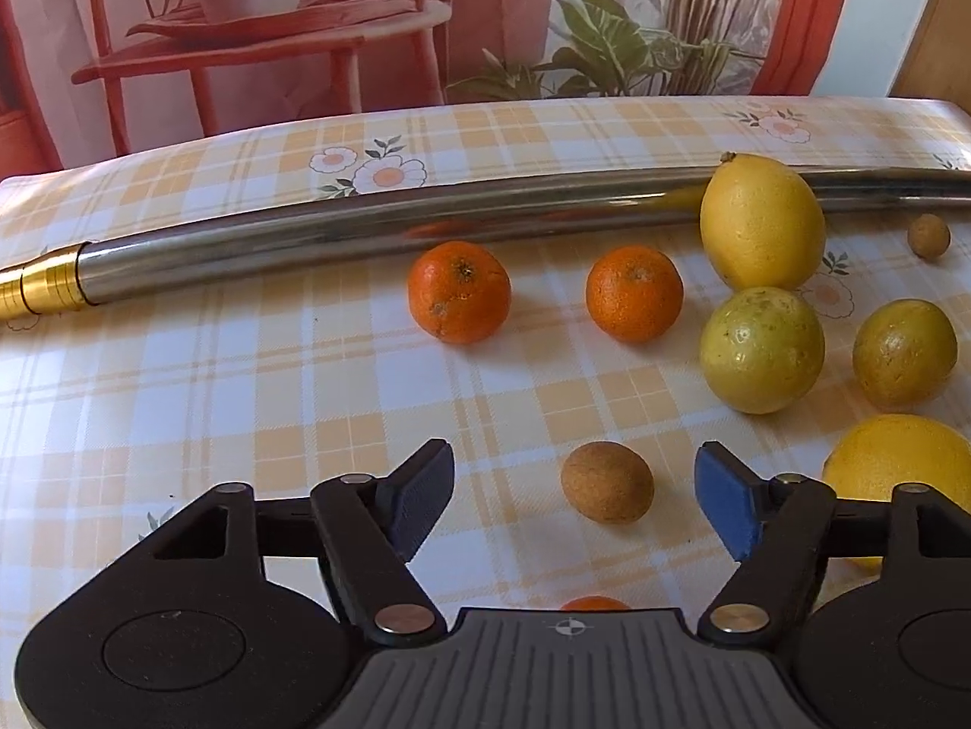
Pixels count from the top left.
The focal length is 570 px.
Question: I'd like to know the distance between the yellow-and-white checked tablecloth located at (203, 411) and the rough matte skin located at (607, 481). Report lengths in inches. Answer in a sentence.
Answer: The yellow-and-white checked tablecloth and the rough matte skin sit about 5.8 inches from each other.

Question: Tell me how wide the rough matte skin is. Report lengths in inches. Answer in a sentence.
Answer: To grasp the rough matte skin, the gripper must open about 1.1 inches.

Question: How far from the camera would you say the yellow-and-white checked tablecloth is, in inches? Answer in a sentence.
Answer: The estimated depth of the yellow-and-white checked tablecloth from the camera is 7.0 inches.

